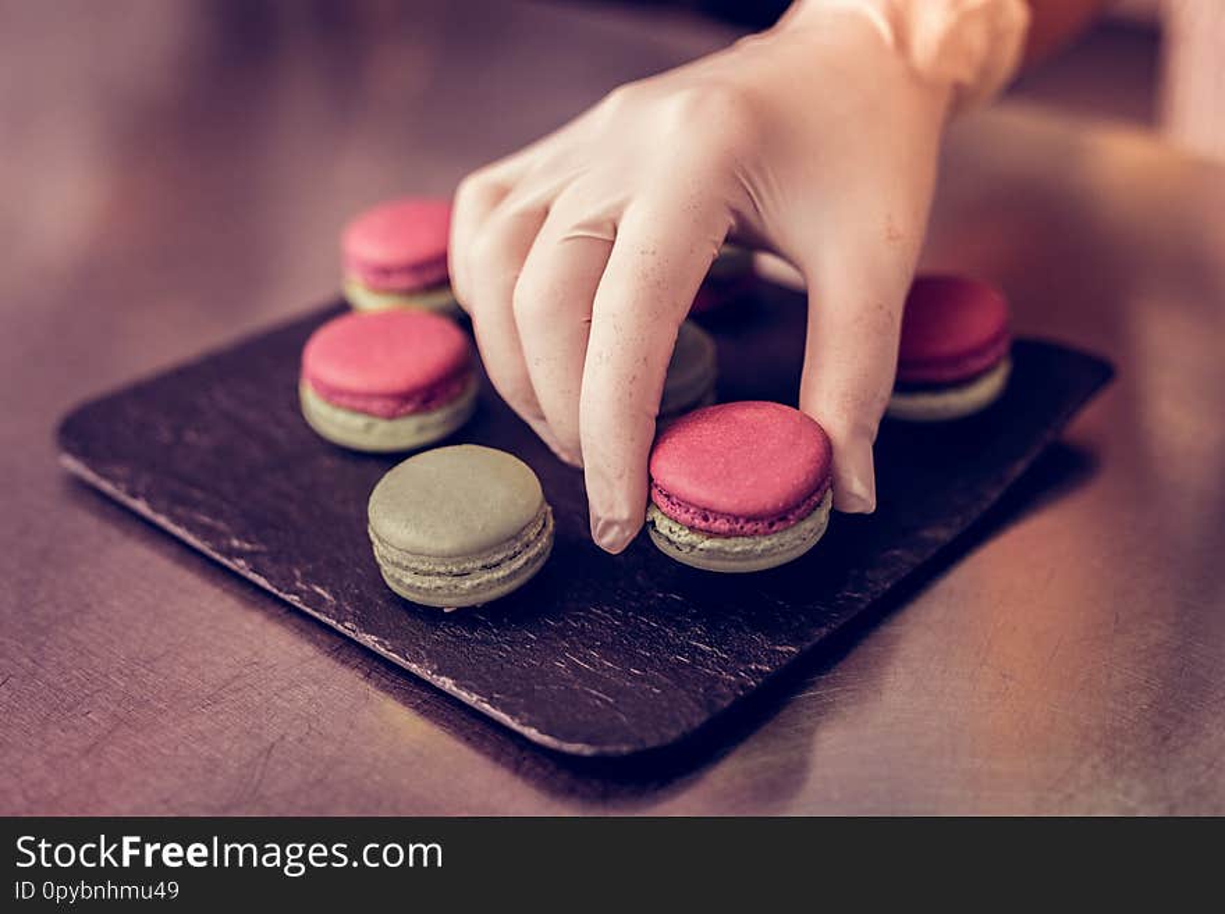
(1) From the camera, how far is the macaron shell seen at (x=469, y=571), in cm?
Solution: 48.1 centimetres.
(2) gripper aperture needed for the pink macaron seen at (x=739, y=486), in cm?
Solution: 4.7 centimetres.
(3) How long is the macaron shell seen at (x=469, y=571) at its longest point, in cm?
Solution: 4.0 centimetres.
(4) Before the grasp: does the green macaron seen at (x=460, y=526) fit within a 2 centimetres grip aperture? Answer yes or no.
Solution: No.
